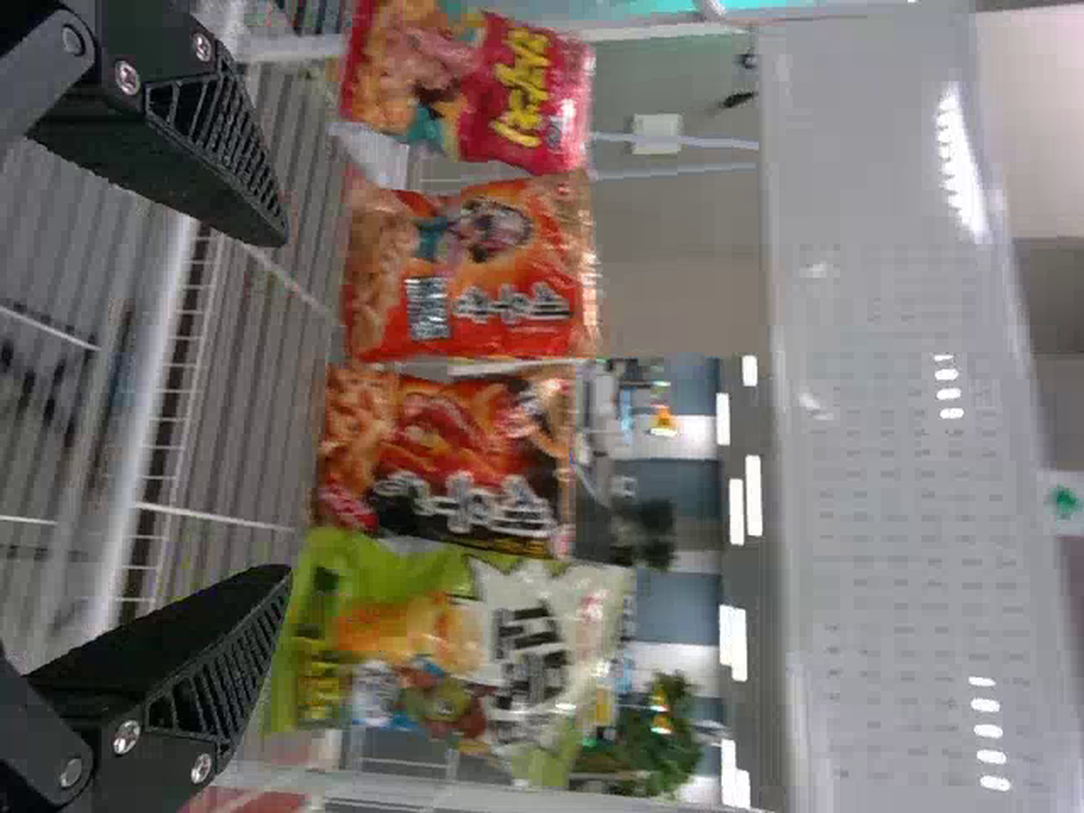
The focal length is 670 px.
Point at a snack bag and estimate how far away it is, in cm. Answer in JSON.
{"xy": [483, 85], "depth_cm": 55.6}
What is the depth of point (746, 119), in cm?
175.0
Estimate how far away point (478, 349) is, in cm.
54.7
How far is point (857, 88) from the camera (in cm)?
59.8
